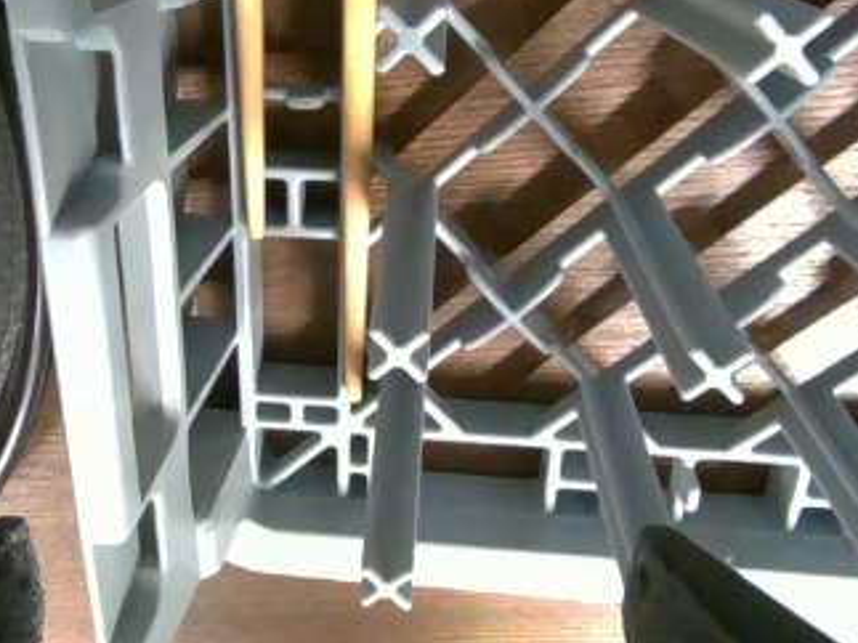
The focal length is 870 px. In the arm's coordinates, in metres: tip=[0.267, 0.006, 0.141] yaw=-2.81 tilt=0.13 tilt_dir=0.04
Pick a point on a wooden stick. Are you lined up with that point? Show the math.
Wooden stick: at (359, 134)
Where the gripper would land: (371, 279)
Gap right in the image: about -0.007 m
Gap up in the image: about 0.015 m
Image right, in the arm's axes = (cos(yaw), sin(yaw)) = (cos(-2.81), sin(-2.81)) = (-0.946, -0.326)
Image up, in the arm's axes = (-sin(yaw), cos(yaw)) = (0.326, -0.946)
Move = gap right * image right + gap up * image up = -0.007 * (-0.946, -0.326) + 0.015 * (0.326, -0.946) = (0.012, -0.012) m
New position = tip + move = (0.267, 0.006) + (0.012, -0.012) = (0.279, -0.006) m
Length of the move = sqrt(0.012^2 + (-0.012)^2) = 0.017 m
Lined up (within 0.02 m)? 0.017 < 0.02, so yes
